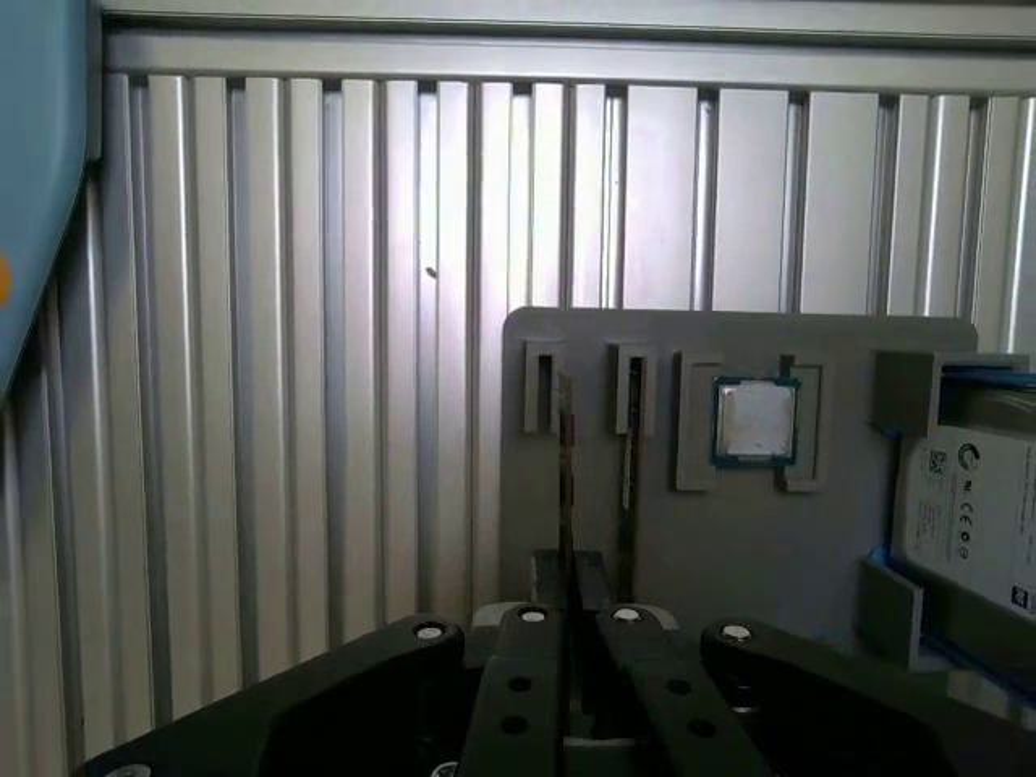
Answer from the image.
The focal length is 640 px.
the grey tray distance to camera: 28.0cm
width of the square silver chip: 3.5cm
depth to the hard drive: 23.0cm
